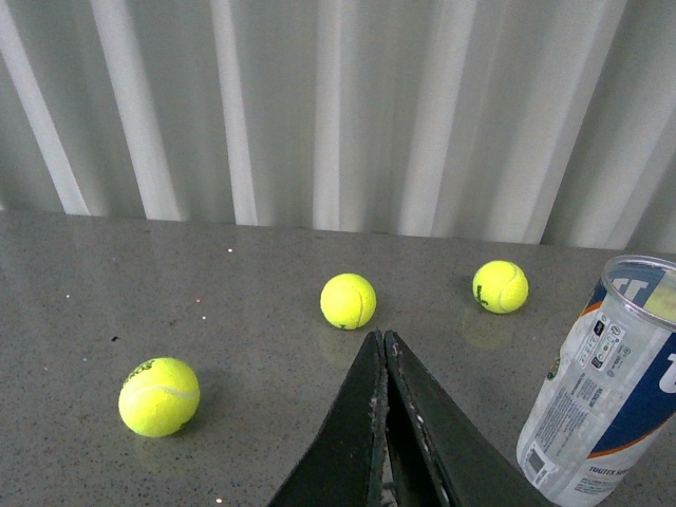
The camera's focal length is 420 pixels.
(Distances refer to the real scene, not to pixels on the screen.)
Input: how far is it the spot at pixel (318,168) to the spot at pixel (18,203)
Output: My estimate is 55.2 cm.
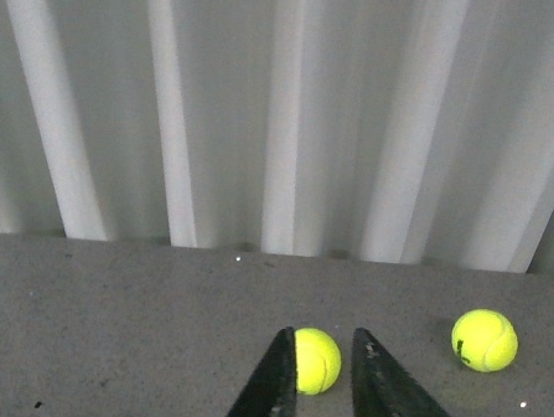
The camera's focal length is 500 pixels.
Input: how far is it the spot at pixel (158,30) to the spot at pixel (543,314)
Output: My estimate is 62.0 cm.
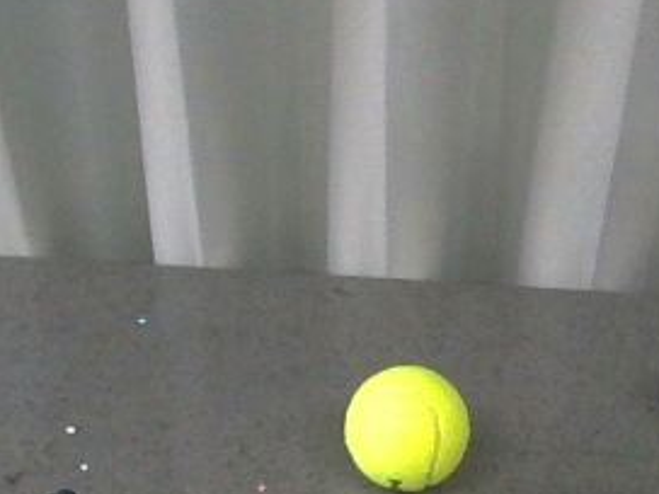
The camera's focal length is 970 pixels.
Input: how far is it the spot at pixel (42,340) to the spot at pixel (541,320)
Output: My estimate is 34.9 cm.
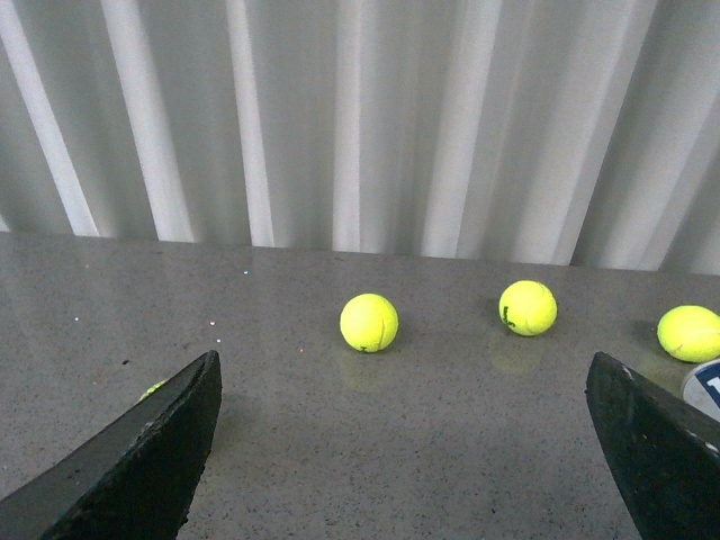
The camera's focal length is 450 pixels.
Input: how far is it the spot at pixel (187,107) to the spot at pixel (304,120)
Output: My estimate is 17.0 cm.
